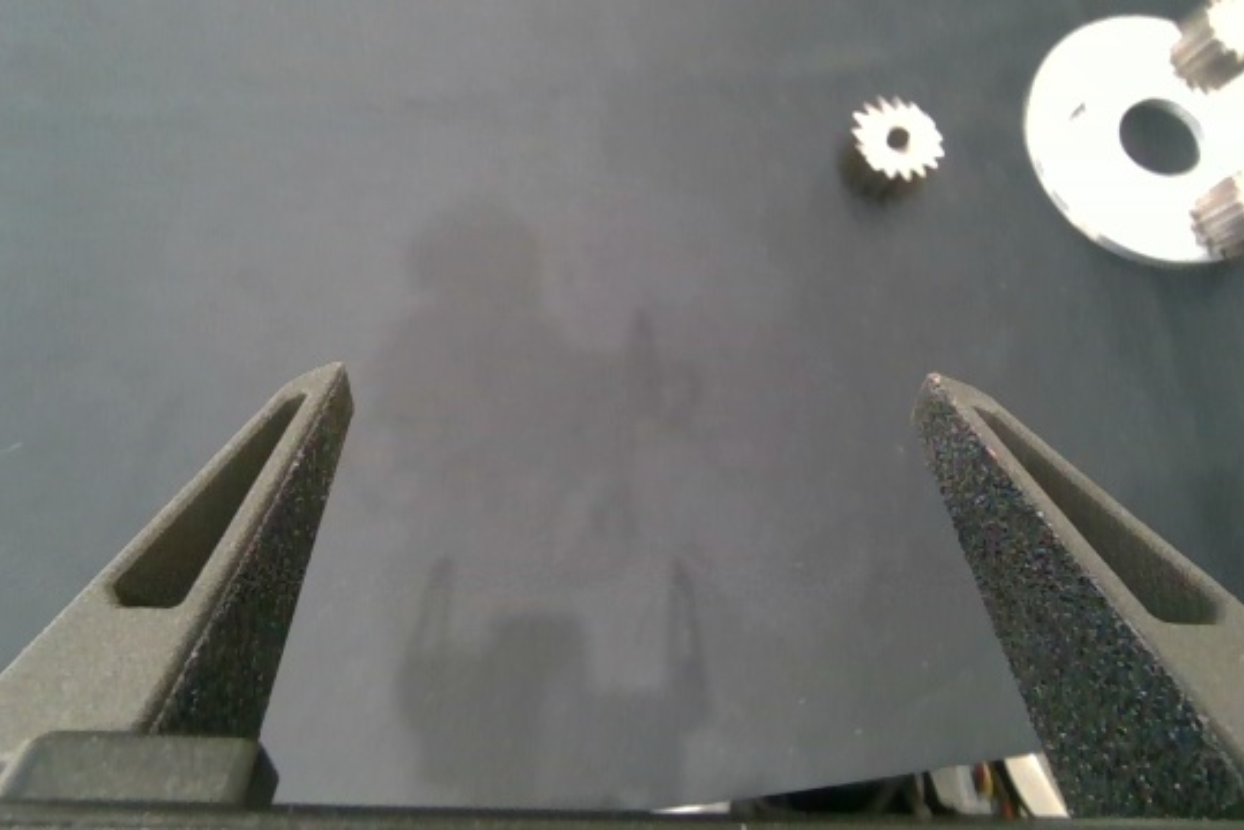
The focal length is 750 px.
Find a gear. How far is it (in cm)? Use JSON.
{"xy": [897, 151], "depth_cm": 36.5}
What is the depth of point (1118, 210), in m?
0.383
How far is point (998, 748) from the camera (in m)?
0.329
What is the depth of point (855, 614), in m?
0.337
